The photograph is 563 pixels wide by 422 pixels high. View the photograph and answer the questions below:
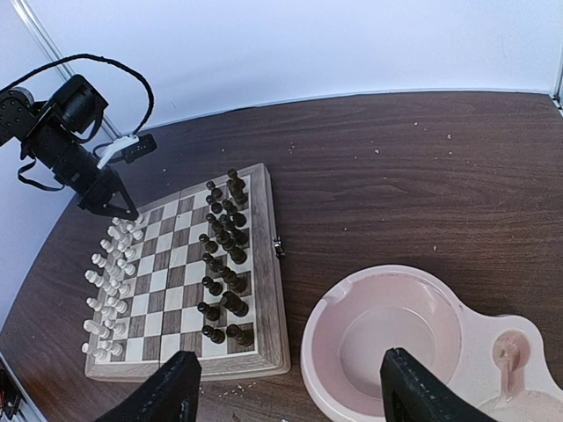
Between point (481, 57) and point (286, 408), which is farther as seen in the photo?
point (481, 57)

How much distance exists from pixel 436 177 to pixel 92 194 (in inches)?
18.02

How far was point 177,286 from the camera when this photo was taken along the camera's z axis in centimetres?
34.2

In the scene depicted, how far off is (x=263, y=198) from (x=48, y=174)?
692mm

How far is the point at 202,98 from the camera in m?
0.659

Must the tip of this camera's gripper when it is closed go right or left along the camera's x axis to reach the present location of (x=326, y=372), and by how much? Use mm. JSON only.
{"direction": "right", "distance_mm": 33}

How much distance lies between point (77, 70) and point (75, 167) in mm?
587

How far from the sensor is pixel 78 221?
1.937 feet

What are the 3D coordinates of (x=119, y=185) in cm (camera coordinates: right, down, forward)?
(-23.9, -3.3, 38.3)

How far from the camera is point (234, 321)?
29.1 cm

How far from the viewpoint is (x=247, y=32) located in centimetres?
50.1

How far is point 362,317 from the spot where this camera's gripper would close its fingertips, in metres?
0.201

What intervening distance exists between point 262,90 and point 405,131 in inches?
12.80

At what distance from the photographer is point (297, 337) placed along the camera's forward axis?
0.284m

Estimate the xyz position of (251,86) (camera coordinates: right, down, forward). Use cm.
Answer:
(-7.4, -26.1, 60.0)

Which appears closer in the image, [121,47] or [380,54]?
[380,54]

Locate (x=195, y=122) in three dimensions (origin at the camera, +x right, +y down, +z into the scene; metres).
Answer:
(-0.210, -0.201, 0.658)

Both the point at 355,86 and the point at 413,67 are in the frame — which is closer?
the point at 413,67

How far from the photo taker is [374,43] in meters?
0.453

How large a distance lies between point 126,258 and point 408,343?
0.398 meters

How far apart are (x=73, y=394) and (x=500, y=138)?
2.418ft

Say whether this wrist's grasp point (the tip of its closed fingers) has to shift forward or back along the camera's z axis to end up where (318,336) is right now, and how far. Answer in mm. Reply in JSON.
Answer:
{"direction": "forward", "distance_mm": 147}

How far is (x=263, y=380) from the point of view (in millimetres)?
265

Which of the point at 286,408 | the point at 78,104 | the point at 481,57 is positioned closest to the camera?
the point at 286,408

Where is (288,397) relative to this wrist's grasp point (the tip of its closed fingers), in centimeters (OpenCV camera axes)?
(0.1, 12.6, 15.4)

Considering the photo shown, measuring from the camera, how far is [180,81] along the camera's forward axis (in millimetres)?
633

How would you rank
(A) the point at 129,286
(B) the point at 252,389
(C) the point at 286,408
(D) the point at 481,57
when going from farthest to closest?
(D) the point at 481,57 → (A) the point at 129,286 → (B) the point at 252,389 → (C) the point at 286,408
